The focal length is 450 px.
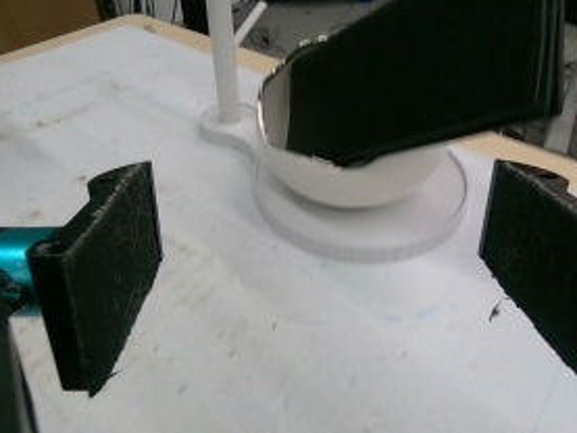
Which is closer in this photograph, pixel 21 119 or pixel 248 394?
pixel 248 394

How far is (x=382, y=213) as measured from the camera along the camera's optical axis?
1.067 ft

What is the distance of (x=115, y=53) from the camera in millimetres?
587

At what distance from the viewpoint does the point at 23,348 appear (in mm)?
263

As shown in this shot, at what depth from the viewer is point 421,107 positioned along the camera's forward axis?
23.1 cm

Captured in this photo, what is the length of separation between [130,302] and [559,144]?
161.8cm

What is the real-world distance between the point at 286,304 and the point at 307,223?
0.208ft

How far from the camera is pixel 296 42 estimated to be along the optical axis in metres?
2.348

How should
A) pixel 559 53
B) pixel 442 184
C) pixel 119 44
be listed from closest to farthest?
pixel 559 53 → pixel 442 184 → pixel 119 44

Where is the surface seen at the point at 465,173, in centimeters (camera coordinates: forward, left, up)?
(35.6, -13.9, 3.4)

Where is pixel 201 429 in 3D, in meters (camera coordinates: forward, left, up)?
(0.227, 0.044, -0.107)

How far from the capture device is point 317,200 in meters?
0.308

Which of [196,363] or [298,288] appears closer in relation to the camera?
[196,363]

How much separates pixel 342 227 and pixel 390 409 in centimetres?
12.4

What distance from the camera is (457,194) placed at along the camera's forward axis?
34.1 centimetres

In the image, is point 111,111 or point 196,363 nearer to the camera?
point 196,363

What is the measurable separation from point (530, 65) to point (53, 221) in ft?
1.078

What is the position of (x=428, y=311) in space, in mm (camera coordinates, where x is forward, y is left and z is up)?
(278, -85, -58)

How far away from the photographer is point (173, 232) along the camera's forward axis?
1.097ft

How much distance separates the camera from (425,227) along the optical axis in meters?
0.314

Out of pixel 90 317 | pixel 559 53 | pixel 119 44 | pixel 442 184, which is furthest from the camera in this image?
pixel 119 44

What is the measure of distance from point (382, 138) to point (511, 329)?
13.7 centimetres

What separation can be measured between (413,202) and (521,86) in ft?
0.498
